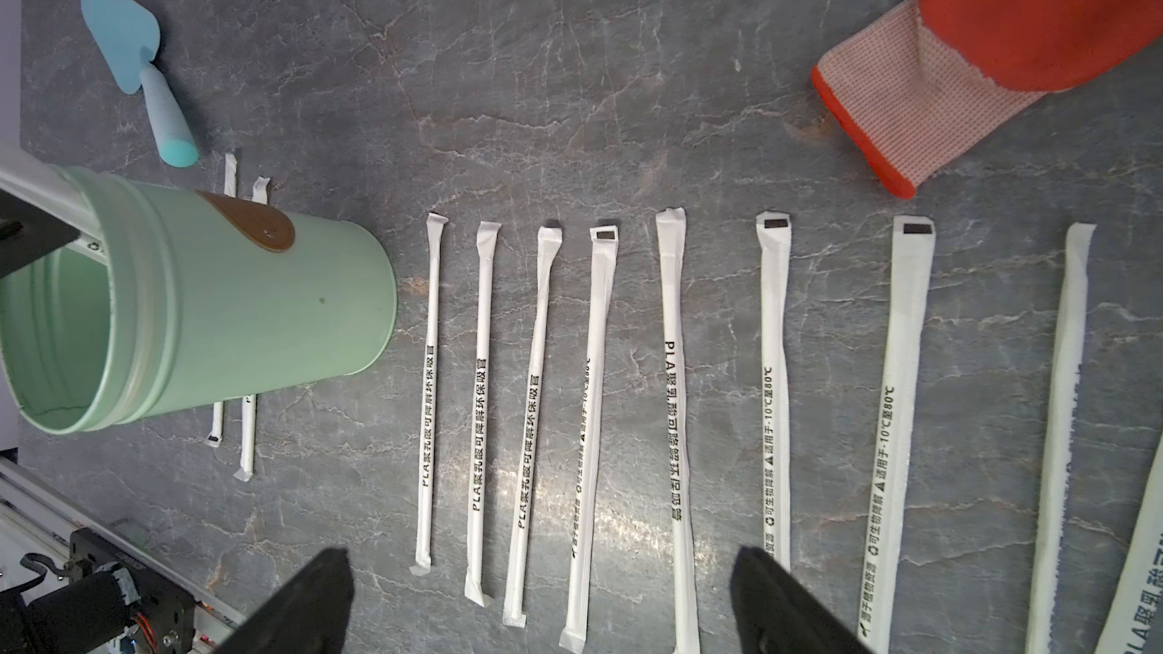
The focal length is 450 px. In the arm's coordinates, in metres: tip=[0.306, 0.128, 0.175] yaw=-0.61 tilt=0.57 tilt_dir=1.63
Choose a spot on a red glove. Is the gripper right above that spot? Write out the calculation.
Red glove: at (1025, 14)
Going straight down, the gripper lands at: (647, 415)
Gap right in the picture ≈ 0.144 m
Gap up in the picture ≈ 0.162 m
Picture right, in the arm's axes = (cos(yaw), sin(yaw)) = (cos(-0.61), sin(-0.61)) = (0.820, -0.573)
Picture up, in the arm's axes = (-sin(yaw), cos(yaw)) = (0.573, 0.820)
Move = gap right × picture right + gap up × picture up = 0.144 × (0.820, -0.573) + 0.162 × (0.573, 0.820) = (0.211, 0.050) m
Target = tip + move = (0.306, 0.128) + (0.211, 0.050) = (0.517, 0.178) m
Distance to move = √(0.211² + 0.050²) = 0.217 m
Lined up (within 0.02 m)? 0.217 ≥ 0.02, so no
